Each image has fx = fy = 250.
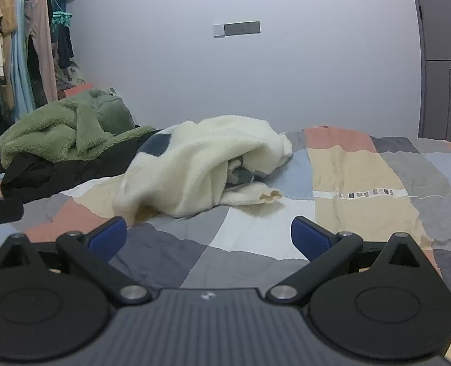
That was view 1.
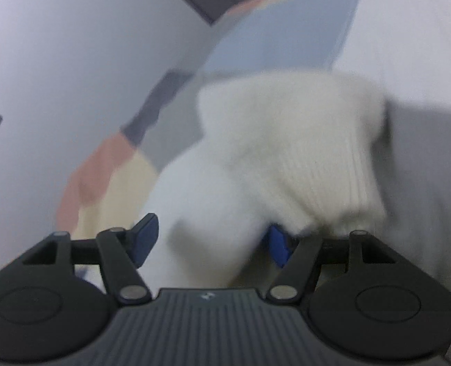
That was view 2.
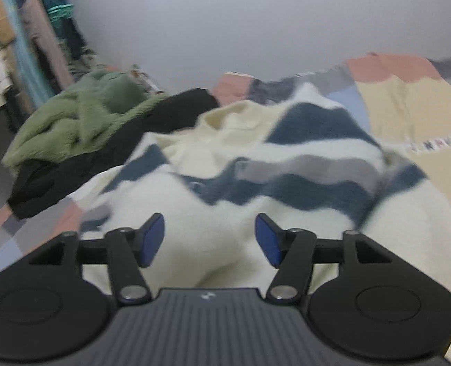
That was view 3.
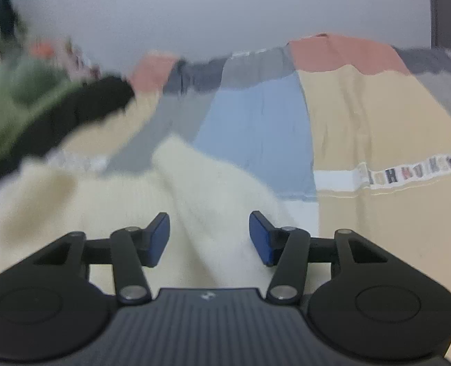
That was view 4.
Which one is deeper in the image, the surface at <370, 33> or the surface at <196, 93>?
The surface at <370, 33>.
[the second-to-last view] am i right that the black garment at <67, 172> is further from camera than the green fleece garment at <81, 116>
No.
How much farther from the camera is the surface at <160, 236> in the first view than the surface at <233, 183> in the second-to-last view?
90 millimeters.
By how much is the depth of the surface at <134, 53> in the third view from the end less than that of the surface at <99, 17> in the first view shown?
437 millimeters.
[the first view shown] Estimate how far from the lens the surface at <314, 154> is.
Roughly 664 millimeters.
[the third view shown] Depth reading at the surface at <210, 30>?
Roughly 1516 millimeters.
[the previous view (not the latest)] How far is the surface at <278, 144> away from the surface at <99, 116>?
Roughly 530 millimeters.
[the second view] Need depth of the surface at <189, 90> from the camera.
Roughly 376 millimeters.
